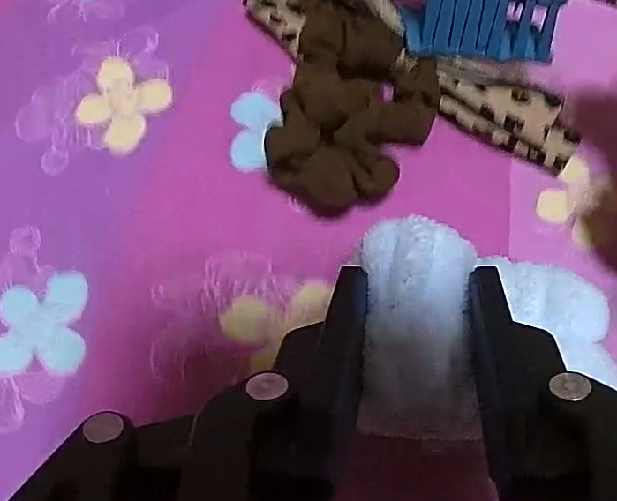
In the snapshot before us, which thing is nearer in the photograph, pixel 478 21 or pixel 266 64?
pixel 478 21

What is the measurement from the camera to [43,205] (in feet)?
0.589

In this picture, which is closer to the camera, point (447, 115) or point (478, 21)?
point (478, 21)

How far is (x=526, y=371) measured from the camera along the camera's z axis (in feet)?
0.280

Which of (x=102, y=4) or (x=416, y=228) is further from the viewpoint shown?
(x=102, y=4)

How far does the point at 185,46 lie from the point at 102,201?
7.5 centimetres

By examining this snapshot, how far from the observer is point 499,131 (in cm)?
19.1

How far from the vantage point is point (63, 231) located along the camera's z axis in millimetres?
177

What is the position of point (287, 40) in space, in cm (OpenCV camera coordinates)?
(-1.0, -8.3, 20.7)

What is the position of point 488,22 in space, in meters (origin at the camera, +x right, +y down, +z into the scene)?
(0.065, -0.083, 0.178)

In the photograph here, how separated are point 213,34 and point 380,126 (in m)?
0.086

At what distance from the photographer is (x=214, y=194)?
0.610 feet

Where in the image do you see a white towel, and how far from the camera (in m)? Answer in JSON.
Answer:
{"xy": [421, 257], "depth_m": 0.118}

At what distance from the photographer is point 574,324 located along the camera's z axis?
111mm

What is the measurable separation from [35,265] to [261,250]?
8.0 centimetres

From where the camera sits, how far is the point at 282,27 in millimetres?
206

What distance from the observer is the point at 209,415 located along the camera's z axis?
0.082m

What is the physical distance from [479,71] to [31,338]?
187mm
